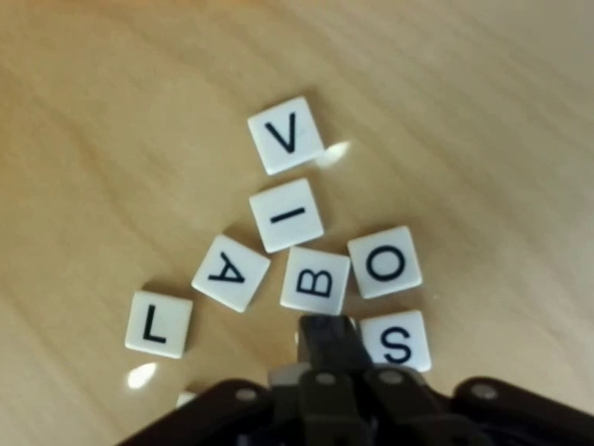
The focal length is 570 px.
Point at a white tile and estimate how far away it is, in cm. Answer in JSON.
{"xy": [282, 127], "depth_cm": 17.2}
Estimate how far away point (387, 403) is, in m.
0.118
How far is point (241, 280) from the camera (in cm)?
17.5
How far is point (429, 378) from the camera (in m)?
0.178
